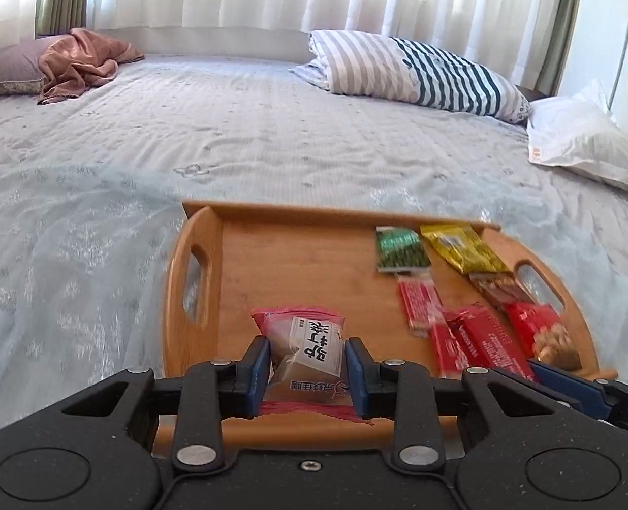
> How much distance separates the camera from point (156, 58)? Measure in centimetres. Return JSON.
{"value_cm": 132}
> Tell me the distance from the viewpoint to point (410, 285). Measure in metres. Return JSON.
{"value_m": 0.33}
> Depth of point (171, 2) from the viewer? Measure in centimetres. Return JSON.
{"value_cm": 127}
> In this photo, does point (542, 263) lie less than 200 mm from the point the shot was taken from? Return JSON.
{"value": false}
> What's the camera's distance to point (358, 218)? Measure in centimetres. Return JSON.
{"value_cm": 40}
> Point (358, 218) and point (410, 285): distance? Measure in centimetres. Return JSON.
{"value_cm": 11}
